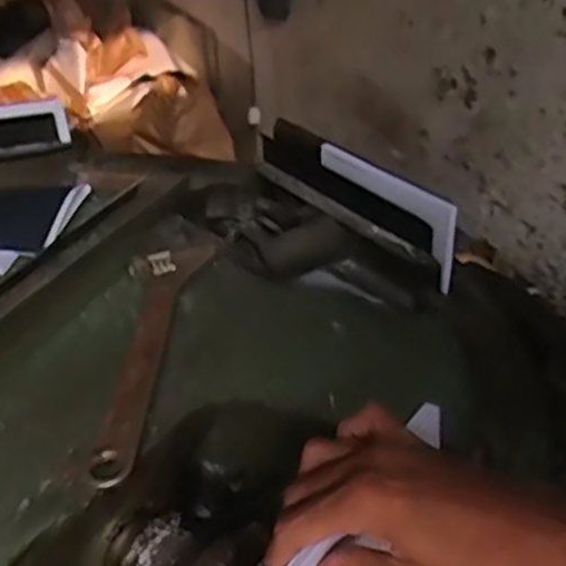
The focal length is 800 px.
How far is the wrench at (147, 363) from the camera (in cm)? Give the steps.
Edge pixels: (191, 245), (96, 488)
Real size across the view ~ 23.2 cm
Size in the image = sqrt((191 - 96)**2 + (488 - 245)**2) = 261 px
Depth = focal length * real size / size in the image = 800 * 23.2 / 261 = 71.1 cm
